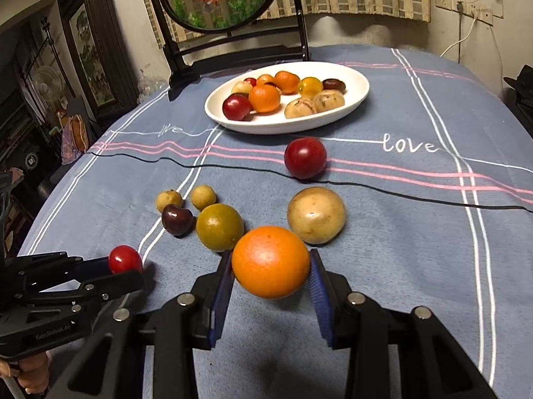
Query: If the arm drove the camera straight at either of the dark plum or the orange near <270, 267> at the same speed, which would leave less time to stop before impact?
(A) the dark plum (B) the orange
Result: B
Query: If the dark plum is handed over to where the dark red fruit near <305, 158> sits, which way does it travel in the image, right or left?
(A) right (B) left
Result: A
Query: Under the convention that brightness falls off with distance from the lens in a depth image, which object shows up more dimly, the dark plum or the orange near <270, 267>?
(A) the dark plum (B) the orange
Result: A
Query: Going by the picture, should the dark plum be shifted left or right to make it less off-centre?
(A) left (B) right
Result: B
